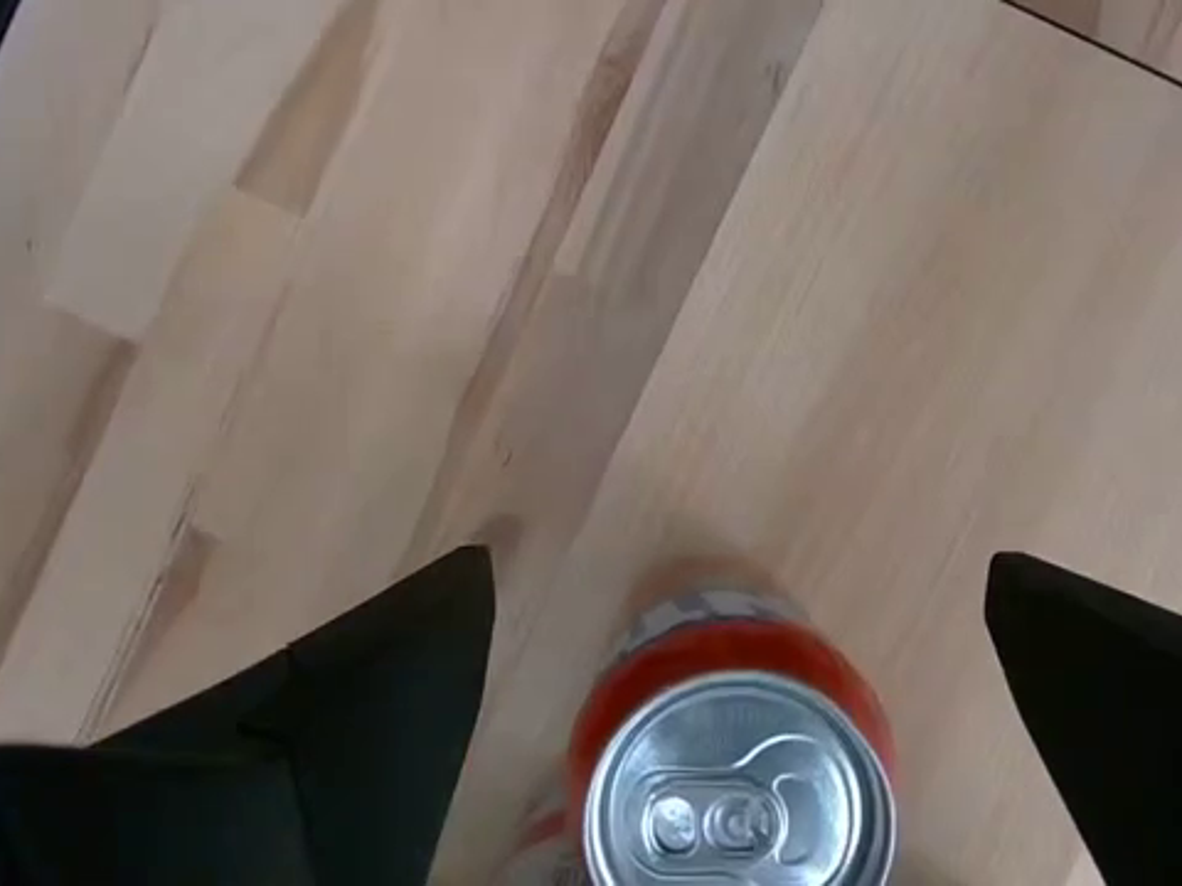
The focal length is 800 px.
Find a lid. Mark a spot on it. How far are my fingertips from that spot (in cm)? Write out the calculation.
Where the fingertips would meet: at (762, 578), depth ≈ 10.9 cm
Lid: at (737, 791), depth ≈ 13.7 cm
Forward = object depth - fingertip depth = 13.7 - 10.9 = 2.8 cm
Right of the fingertips ≈ -0.1 cm
Down from the fingertips ≈ 4.2 cm
Distance = sqrt(forward^2 + right^2 + down^2) = sqrt(2.8^2 + (-0.1)^2 + 4.2^2) = 5.0 cm
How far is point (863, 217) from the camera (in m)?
0.263
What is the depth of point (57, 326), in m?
0.302
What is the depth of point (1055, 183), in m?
0.264
